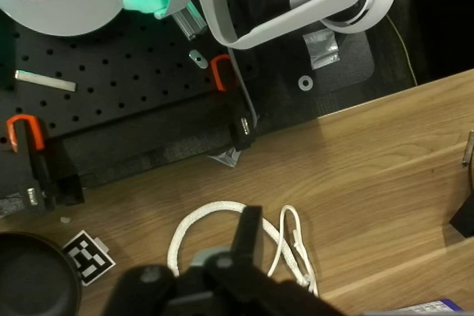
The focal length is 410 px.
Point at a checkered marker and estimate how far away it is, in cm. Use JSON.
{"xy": [84, 248], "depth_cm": 59.4}
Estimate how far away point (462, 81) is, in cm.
72.7
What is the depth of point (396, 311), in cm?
72.2
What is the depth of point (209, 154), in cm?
62.5
